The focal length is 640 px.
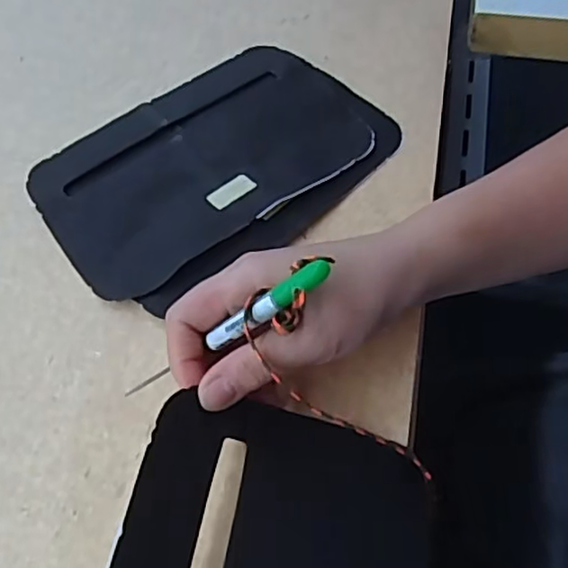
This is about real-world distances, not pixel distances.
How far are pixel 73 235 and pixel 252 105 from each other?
5.49 inches

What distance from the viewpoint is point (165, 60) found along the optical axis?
0.444m

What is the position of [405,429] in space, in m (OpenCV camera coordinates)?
(0.058, 0.069, 0.305)

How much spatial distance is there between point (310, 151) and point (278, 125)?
0.029 m

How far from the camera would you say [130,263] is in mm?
353

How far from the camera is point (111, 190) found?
381mm

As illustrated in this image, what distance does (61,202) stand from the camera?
1.256 ft

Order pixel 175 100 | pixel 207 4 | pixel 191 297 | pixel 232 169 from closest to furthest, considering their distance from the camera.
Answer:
pixel 191 297 → pixel 232 169 → pixel 175 100 → pixel 207 4

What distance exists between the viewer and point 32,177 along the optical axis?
39.5cm

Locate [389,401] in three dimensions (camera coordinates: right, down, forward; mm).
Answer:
(51, 57, 312)

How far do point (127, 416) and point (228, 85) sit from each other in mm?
226

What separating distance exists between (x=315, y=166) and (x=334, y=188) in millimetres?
18

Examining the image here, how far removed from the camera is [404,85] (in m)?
0.411

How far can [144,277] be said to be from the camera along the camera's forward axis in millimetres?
348

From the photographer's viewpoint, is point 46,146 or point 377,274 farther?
point 46,146

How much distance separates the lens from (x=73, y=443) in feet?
1.029

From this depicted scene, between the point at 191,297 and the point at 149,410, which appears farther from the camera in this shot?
the point at 149,410

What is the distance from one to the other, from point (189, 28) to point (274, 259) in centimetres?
25.7

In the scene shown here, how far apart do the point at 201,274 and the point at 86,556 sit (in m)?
0.149

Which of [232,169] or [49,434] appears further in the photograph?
[232,169]

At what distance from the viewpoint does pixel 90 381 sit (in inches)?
12.94

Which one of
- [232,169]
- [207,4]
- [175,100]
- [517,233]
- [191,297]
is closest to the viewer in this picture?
[191,297]

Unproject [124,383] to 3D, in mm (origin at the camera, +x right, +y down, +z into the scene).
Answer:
(-81, 51, 326)
